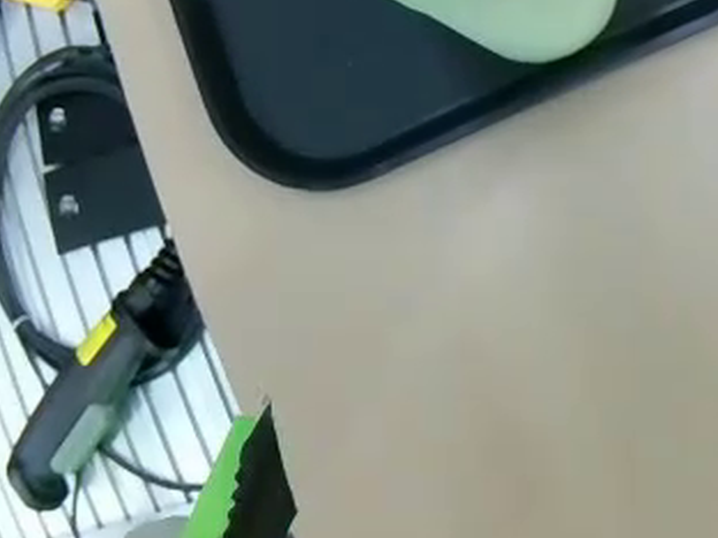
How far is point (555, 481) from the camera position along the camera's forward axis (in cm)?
33.2

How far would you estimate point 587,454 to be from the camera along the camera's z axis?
0.327 m

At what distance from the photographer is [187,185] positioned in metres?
0.379

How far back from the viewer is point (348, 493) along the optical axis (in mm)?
364

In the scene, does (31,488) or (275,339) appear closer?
(275,339)

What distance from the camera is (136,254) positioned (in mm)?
558

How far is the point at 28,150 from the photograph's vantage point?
59.3 cm

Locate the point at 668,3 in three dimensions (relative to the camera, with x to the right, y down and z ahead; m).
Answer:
(0.119, -0.104, 0.297)

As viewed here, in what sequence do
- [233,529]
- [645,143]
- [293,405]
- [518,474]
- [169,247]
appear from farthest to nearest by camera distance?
[169,247] → [293,405] → [518,474] → [645,143] → [233,529]

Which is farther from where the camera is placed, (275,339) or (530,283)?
(275,339)

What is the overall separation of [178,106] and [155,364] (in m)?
0.225

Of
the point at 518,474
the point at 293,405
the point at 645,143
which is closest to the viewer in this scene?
the point at 645,143

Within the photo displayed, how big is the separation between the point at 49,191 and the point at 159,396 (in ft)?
0.540

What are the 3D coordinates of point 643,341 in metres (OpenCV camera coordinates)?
(0.111, 0.030, 0.316)

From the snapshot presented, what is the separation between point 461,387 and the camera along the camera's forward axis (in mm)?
343

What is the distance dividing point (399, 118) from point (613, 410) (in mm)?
148

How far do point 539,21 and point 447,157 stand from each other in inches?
4.53

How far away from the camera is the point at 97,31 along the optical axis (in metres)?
0.562

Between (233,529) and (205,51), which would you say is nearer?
(233,529)

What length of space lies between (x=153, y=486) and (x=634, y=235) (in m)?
0.407

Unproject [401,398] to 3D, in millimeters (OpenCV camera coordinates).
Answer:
(17, 55, 352)

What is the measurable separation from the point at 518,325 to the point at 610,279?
4.2cm

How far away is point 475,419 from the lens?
0.342 metres
